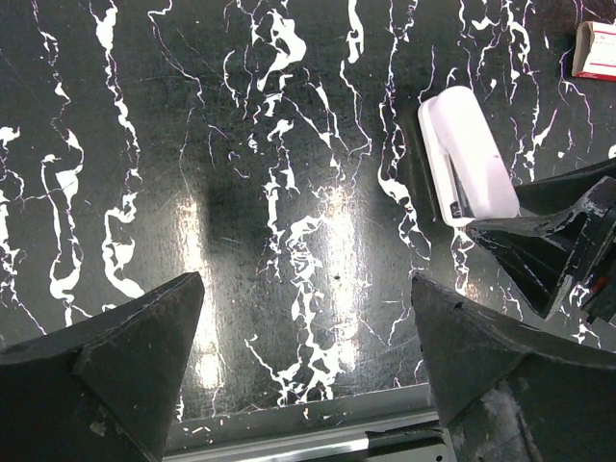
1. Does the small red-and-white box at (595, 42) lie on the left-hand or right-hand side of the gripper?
Right
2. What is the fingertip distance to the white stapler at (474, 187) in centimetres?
16.6 centimeters
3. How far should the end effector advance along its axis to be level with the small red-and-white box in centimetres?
23.6 centimeters
